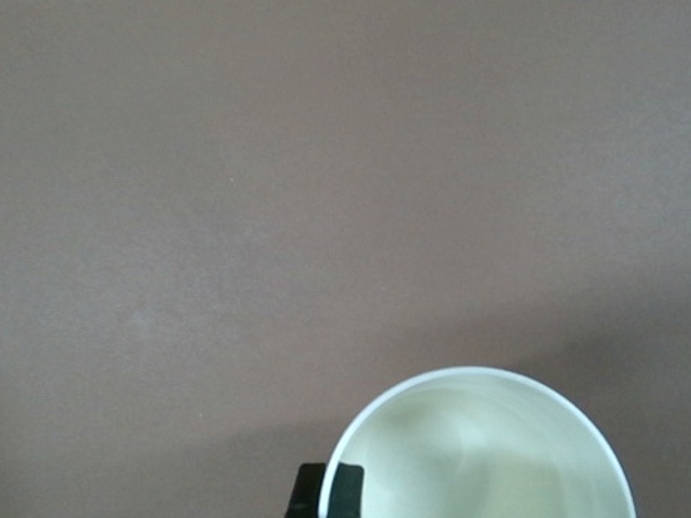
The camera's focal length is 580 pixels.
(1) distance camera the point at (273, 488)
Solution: 10.6in
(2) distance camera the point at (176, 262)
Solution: 11.1in
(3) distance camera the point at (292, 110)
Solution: 11.3in
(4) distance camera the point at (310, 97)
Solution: 11.3in
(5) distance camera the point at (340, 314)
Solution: 10.8in
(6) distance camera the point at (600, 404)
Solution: 10.4in
